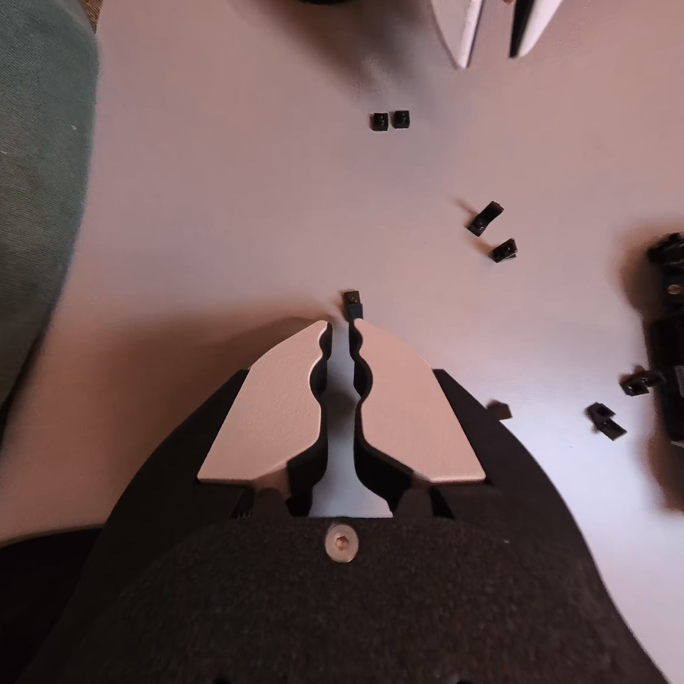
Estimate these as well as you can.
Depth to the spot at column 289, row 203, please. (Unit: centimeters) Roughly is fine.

Approximately 16 cm.

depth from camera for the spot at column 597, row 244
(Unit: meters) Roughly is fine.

Approximately 0.16 m.

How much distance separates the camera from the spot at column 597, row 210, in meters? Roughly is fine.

Approximately 0.16 m.

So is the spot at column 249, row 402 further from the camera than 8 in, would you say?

No.

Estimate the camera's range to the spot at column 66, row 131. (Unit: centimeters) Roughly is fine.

Approximately 14 cm.

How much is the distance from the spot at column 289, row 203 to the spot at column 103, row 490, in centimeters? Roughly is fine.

Approximately 18 cm.

